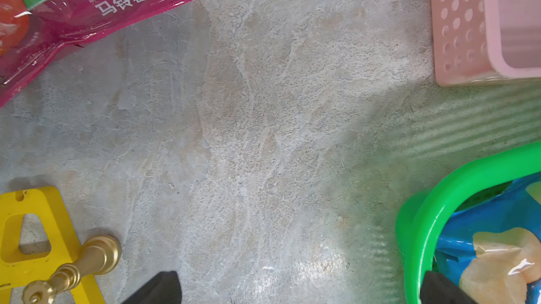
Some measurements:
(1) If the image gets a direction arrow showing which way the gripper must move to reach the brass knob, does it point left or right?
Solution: Left
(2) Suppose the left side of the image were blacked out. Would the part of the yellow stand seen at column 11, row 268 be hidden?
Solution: Yes
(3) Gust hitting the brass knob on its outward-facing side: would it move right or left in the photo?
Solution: Right
